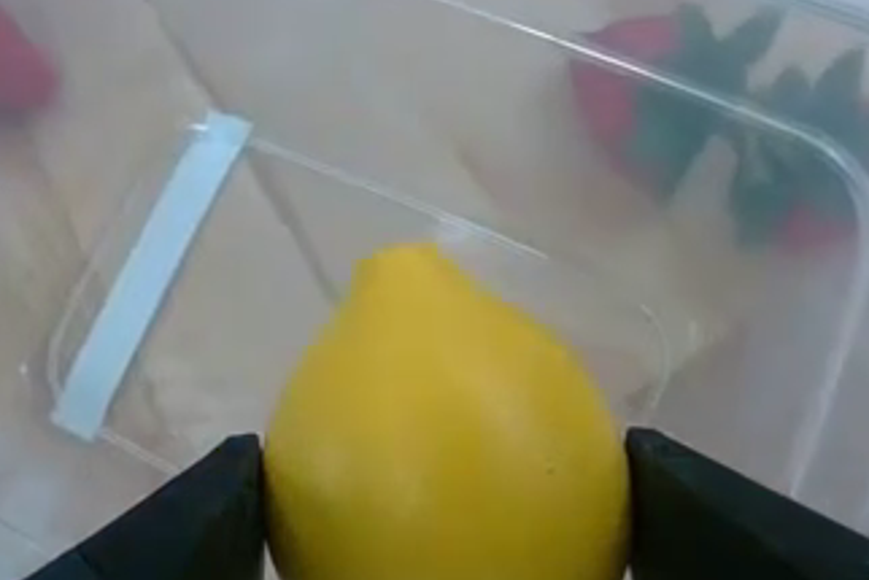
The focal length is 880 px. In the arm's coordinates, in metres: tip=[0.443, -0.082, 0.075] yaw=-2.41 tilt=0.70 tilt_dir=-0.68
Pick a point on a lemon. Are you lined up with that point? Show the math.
Lemon: pixel (449, 500)
Spot straight below the gripper: (439, 475)
Offset right in the picture ≈ 0.002 m
Offset up in the picture ≈ -0.006 m
Picture right, in the arm's axes = (cos(yaw), sin(yaw)) = (cos(-2.41), sin(-2.41)) = (-0.744, -0.668)
Picture up, in the arm's axes = (-sin(yaw), cos(yaw)) = (0.668, -0.744)
Move = offset right × picture right + offset up × picture up = 0.002 × (-0.744, -0.668) + (-0.006) × (0.668, -0.744) = (-0.005, 0.003) m
Target = tip + move = (0.443, -0.082) + (-0.005, 0.003) = (0.438, -0.079) m
Distance to move = √((-0.005)² + 0.003²) = 0.006 m
Lined up (within 0.02 m)? 0.006 < 0.02, so yes
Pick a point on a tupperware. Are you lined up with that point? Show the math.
Tupperware: pixel (295, 206)
Spot straight below the gripper: (439, 475)
Offset right in the picture ≈ -0.035 m
Offset up in the picture ≈ 0.076 m
Picture right, in the arm's axes = (cos(yaw), sin(yaw)) = (cos(-2.41), sin(-2.41)) = (-0.744, -0.668)
Picture up, in the arm's axes = (-sin(yaw), cos(yaw)) = (0.668, -0.744)
Move = offset right × picture right + offset up × picture up = -0.035 × (-0.744, -0.668) + 0.076 × (0.668, -0.744) = (0.077, -0.033) m
Target = tip + move = (0.443, -0.082) + (0.077, -0.033) = (0.520, -0.115) m
Distance to move = √(0.077² + (-0.033)²) = 0.084 m
Lined up (within 0.02 m)? 0.084 ≥ 0.02, so no
